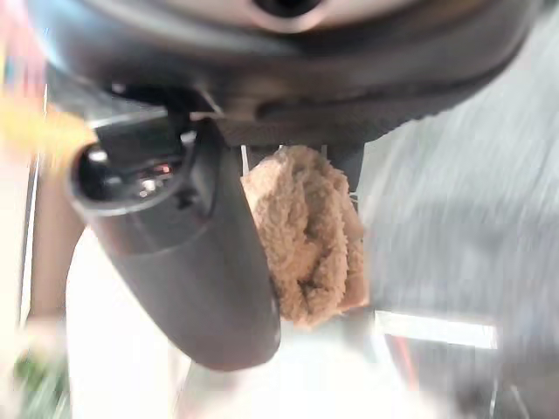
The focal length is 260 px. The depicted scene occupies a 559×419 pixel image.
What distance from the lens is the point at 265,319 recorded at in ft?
0.29

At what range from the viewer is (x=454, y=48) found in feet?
0.16

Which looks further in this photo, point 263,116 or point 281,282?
point 281,282

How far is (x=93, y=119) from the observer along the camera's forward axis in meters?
0.05

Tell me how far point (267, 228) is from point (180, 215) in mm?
40

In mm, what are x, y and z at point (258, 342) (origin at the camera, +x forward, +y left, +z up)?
(89, 7, -42)

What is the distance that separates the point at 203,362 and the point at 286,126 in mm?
80

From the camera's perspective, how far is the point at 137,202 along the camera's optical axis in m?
0.05

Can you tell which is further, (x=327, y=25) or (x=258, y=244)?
(x=258, y=244)

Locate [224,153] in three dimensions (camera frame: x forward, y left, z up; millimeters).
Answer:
(65, 13, 16)

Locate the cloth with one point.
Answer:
(306,230)

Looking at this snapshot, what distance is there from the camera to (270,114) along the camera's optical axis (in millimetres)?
61

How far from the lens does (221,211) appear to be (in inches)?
2.53

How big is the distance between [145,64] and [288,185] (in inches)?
2.32

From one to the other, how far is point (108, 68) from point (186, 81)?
0.045 feet

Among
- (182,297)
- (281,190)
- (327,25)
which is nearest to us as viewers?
(327,25)

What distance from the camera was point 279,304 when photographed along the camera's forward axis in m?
0.10

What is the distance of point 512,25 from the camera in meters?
0.05
